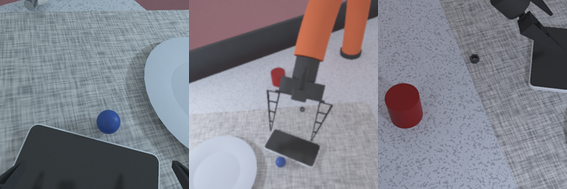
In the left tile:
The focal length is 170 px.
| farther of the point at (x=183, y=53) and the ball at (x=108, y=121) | The point at (x=183, y=53) |
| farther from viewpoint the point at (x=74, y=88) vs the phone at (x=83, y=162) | The point at (x=74, y=88) |
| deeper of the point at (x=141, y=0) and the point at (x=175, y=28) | The point at (x=141, y=0) |
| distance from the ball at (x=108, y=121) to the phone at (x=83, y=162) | 5.1 centimeters |
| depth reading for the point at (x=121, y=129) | 20.8 centimeters |
